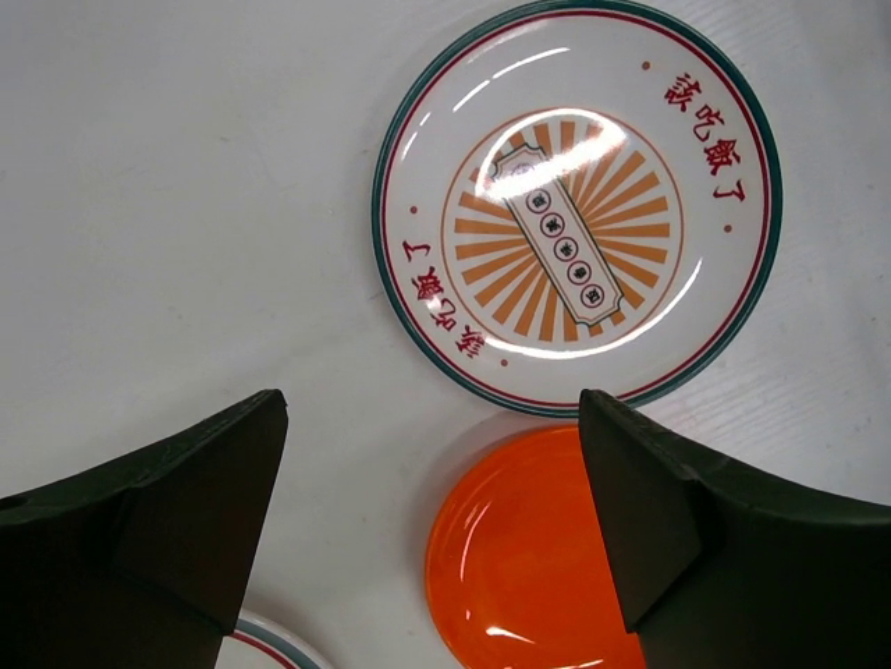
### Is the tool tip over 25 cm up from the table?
Nope

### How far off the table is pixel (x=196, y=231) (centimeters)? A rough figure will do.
Around 0 cm

